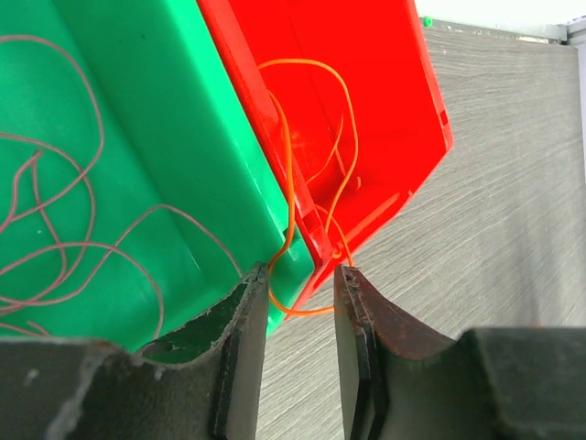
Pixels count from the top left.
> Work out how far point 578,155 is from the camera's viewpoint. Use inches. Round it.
~25 inches
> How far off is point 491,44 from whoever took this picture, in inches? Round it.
~16 inches
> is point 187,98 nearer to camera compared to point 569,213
yes
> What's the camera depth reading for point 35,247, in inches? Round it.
~6 inches
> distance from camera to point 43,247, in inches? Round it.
~6 inches
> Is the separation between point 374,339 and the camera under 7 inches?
yes
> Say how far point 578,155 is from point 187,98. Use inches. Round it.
~28 inches
